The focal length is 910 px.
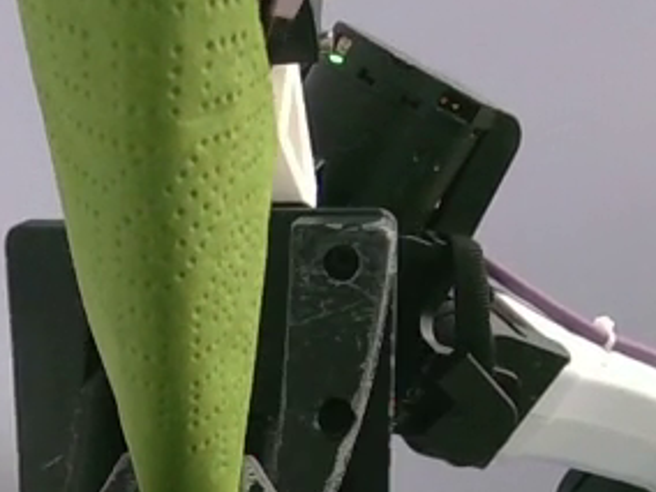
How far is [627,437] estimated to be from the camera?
0.424 metres

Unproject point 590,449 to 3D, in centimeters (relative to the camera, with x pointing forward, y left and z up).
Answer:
(41.4, -11.6, -9.2)

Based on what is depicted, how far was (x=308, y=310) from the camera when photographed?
19.6cm

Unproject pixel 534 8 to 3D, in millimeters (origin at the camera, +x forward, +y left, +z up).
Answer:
(769, -159, 184)

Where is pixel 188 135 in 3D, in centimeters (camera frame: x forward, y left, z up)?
(7.7, 1.2, 0.9)

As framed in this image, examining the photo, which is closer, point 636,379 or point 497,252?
point 636,379

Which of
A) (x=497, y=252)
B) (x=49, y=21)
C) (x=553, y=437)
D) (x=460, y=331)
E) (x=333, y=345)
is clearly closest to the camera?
(x=49, y=21)

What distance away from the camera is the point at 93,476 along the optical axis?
18.7 cm

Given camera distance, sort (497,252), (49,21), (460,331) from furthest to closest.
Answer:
1. (497,252)
2. (460,331)
3. (49,21)

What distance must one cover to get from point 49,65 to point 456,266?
241mm

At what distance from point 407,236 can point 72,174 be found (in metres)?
0.224

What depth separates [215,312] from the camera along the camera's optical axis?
0.087 metres

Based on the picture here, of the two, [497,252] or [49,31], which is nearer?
[49,31]

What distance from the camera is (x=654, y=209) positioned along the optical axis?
823 millimetres

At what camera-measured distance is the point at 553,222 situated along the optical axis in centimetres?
81.7

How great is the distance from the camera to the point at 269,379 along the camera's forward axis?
0.193 m

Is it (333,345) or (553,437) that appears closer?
(333,345)

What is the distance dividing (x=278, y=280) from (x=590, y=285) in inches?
26.84

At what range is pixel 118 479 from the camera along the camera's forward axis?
0.123 metres

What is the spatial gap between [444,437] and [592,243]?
54.0 centimetres

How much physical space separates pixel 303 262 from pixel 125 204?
120 mm

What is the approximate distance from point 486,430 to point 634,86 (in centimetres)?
53.7

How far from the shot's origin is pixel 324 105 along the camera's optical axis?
0.907 ft
